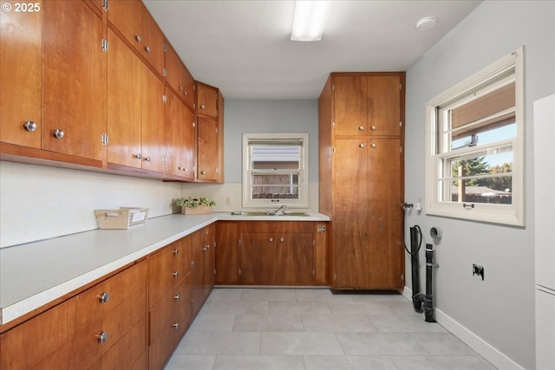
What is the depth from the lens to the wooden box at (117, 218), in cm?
193.8
